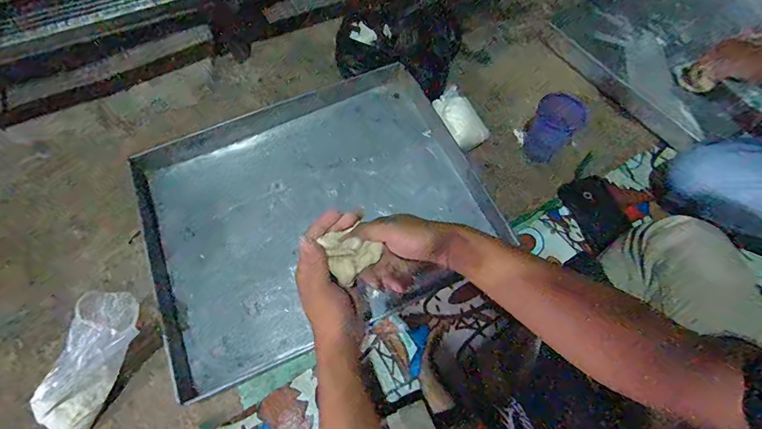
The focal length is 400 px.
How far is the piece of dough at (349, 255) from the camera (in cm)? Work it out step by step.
Edge pixels: (317, 238), (356, 279)
True size: about 6.1 cm
Size in the image = sqrt((356 - 317)^2 + (279 - 238)^2) = 57 px
Distance = focal length * true size / size in the image = 400 * 6.1 / 57 = 42.8 cm
